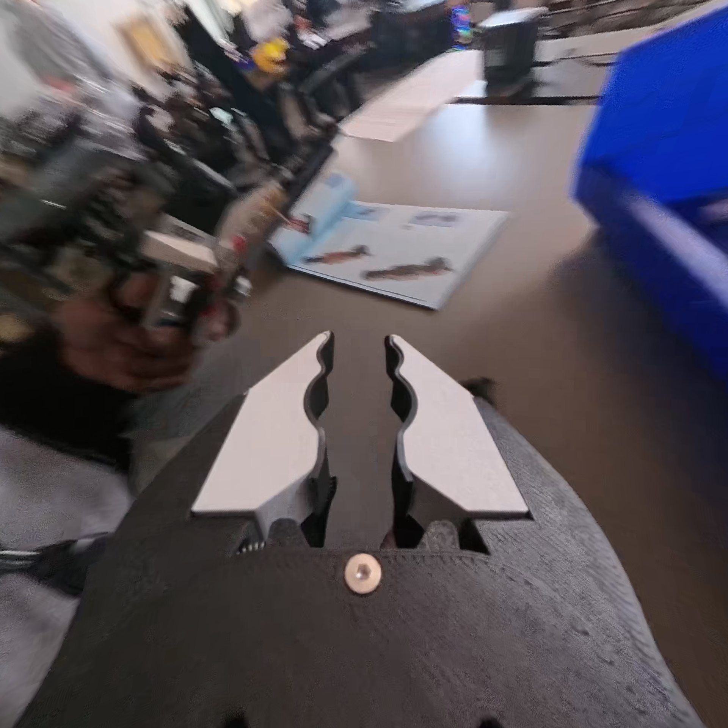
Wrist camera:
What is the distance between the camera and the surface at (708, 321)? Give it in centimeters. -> About 13.2cm from the camera.
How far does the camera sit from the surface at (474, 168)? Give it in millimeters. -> 343mm or so.
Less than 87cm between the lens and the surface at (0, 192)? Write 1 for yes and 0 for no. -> 0
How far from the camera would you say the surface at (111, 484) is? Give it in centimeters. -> It's about 25.4cm away.
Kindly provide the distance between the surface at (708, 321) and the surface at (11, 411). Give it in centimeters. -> Close to 48.0cm.
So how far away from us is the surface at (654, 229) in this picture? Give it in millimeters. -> Roughly 157mm.
